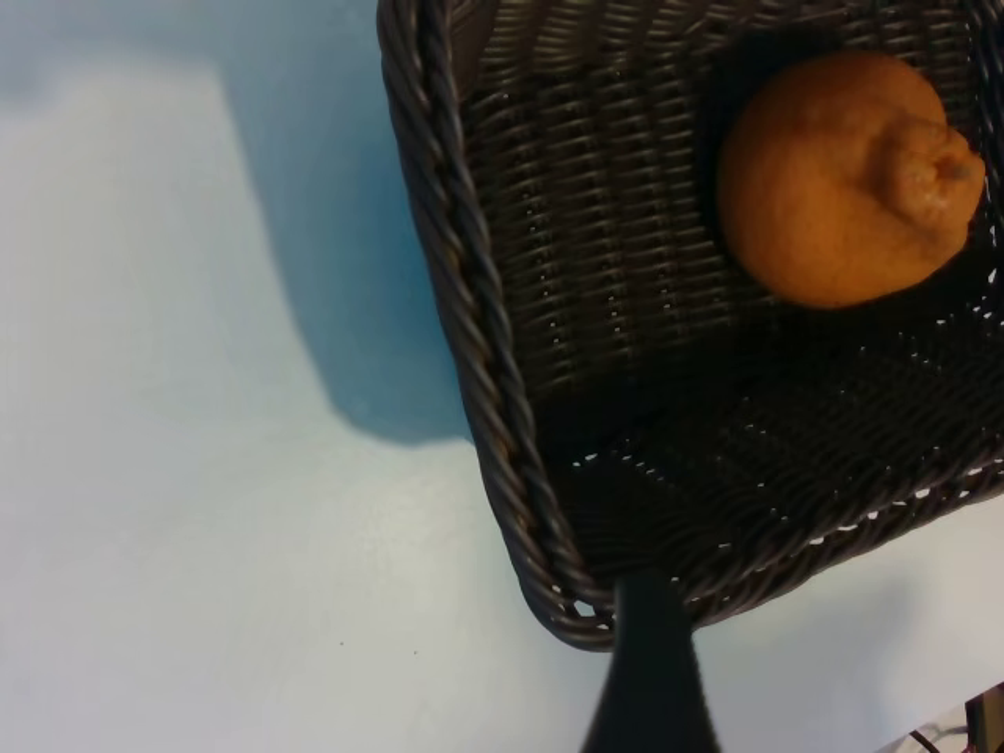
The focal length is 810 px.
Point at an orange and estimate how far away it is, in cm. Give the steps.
Position in the image: (847, 179)
Edge pixels: (772, 78), (910, 286)
Size in pixels = √((910 − 772)² + (286 − 78)²) = 250 px
True size ≈ 9.1 cm
Depth = focal length × true size ÷ size in pixels = 810 × 9.1 ÷ 250 = 29.5 cm
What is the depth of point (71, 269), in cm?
25.9
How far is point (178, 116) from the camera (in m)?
0.261
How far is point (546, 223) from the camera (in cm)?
29.8
